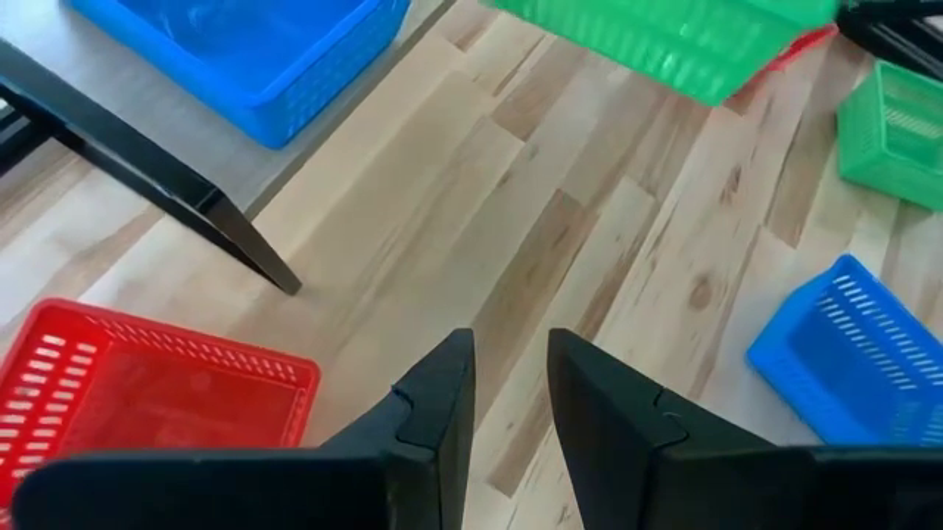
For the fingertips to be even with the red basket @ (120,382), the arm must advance 0.16 m.
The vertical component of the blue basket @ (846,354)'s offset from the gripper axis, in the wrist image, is 0.16 m down.
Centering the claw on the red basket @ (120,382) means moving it 0.23 m to the left and 0.11 m down.
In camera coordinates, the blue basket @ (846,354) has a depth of 0.41 m.
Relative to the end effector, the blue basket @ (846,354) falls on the right.
